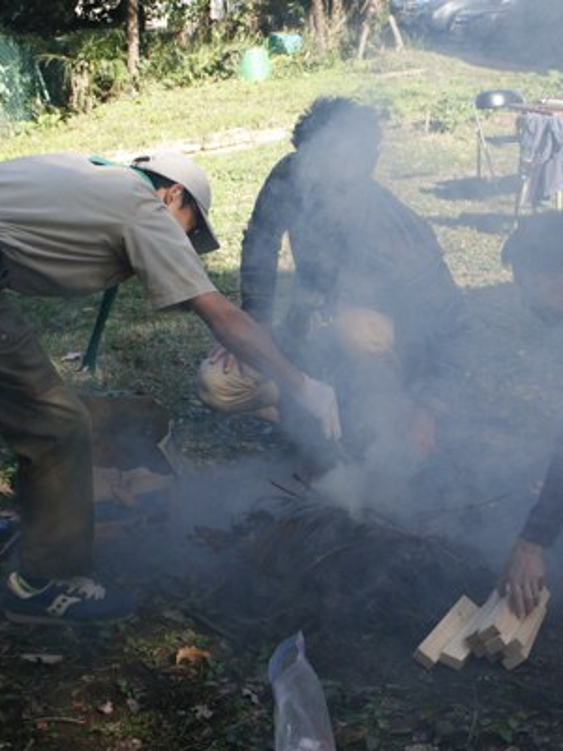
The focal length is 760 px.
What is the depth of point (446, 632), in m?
2.340
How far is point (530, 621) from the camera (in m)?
2.297
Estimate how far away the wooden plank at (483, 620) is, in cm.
229.8
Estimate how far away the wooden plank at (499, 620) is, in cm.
225.6
